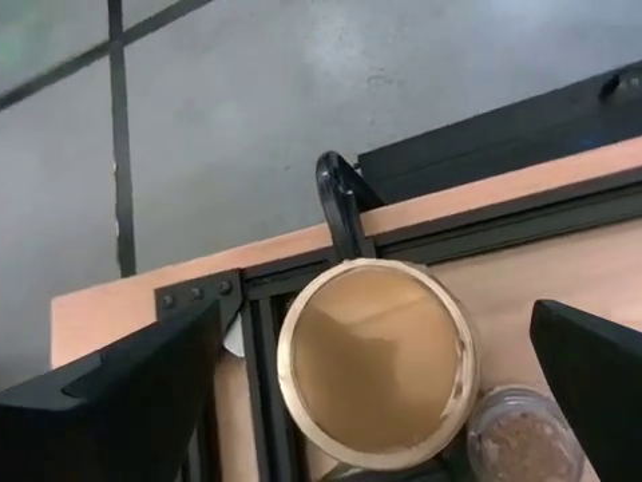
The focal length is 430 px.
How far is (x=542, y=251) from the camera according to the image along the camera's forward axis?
0.699ft

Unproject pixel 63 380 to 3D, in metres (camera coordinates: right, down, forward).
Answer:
(-0.039, 0.021, 0.065)

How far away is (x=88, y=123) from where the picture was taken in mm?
1717

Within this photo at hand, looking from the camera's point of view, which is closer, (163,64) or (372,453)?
(372,453)

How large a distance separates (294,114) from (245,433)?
119.3 cm

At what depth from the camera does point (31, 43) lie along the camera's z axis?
78.11 inches

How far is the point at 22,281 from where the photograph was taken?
1672 millimetres

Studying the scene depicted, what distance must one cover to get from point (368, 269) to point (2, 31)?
8.900 ft

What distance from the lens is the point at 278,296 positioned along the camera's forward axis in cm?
24.4

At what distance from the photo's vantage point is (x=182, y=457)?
0.287 ft

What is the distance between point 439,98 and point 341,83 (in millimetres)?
300

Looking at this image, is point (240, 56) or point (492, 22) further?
point (240, 56)

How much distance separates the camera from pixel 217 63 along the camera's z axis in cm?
150.7

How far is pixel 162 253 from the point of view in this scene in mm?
1429

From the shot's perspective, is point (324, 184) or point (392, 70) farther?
point (392, 70)

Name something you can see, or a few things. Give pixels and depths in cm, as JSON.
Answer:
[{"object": "tan-topped jar", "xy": [377, 362], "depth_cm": 13.0}, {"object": "squat round jar", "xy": [526, 433], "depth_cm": 15.3}]

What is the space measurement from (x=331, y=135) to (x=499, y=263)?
1095mm

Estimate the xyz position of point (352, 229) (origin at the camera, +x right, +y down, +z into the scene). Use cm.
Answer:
(1.6, -0.6, 21.8)
